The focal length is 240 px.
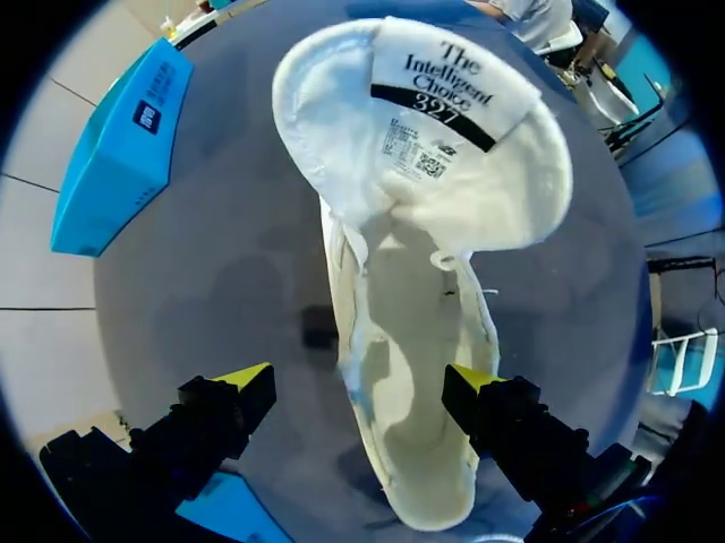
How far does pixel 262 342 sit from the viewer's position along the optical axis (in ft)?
0.679

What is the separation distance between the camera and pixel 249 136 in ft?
0.740

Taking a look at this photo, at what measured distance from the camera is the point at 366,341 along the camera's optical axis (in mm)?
190

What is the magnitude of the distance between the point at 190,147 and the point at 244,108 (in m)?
0.096

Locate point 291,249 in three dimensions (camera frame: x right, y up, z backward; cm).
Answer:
(-6.2, 2.5, -20.9)

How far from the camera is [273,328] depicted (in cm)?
20.6

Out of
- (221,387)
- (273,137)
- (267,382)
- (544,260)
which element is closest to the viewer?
(221,387)

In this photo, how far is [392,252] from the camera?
195 mm

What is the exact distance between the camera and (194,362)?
0.709ft

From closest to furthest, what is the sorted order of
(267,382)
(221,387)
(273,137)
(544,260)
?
(221,387) → (267,382) → (544,260) → (273,137)

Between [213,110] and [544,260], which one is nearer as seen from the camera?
[544,260]

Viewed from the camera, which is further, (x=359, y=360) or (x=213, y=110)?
(x=213, y=110)

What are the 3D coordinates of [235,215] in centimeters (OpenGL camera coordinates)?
(-13.0, 6.4, -21.9)

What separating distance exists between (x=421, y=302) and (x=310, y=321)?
0.095 metres

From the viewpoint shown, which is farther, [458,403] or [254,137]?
[254,137]

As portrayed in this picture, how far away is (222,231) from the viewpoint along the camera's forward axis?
0.220 metres

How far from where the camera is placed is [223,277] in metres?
0.216

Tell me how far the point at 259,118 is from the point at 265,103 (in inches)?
1.06

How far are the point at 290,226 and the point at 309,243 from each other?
2.6 cm

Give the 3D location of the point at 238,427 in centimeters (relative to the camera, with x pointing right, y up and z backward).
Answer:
(-4.3, -5.3, -6.5)

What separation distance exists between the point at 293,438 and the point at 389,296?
0.174 meters

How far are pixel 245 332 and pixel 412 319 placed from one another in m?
0.157

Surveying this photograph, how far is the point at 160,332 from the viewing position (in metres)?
0.226
